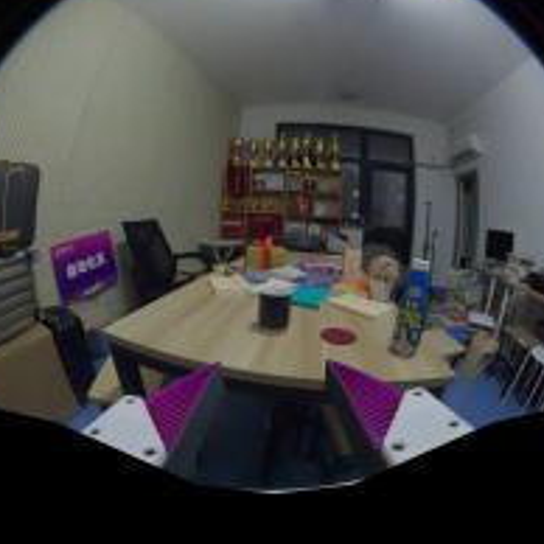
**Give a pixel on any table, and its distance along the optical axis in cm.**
column 242, row 346, 52 centimeters

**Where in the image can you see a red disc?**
column 337, row 332

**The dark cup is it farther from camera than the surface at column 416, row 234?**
No.

